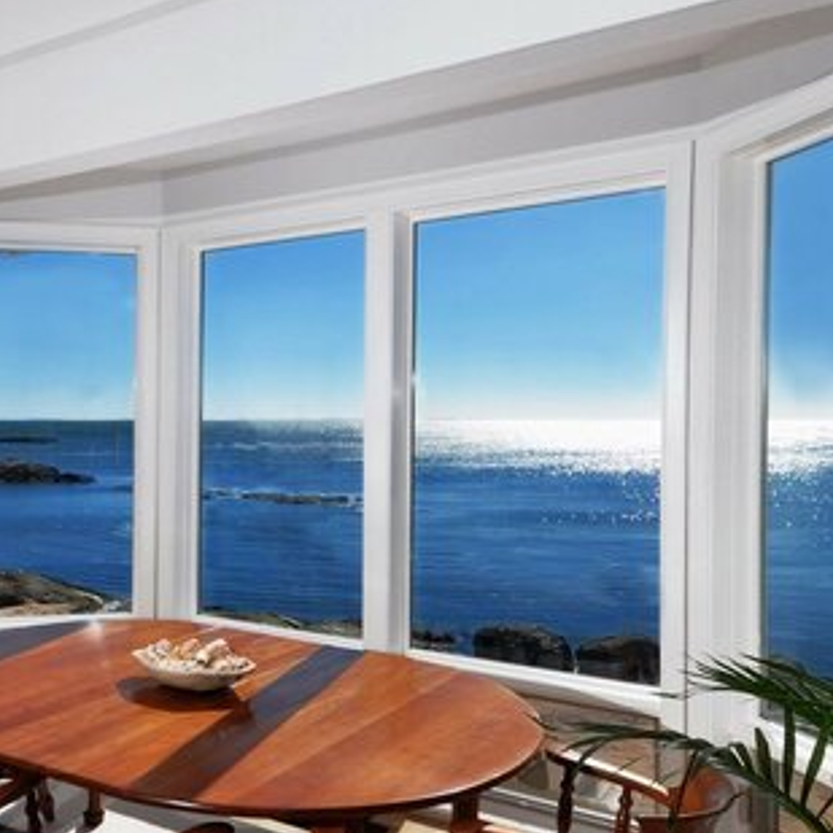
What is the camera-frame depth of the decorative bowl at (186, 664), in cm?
257.6
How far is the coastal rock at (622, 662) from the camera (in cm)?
330.3
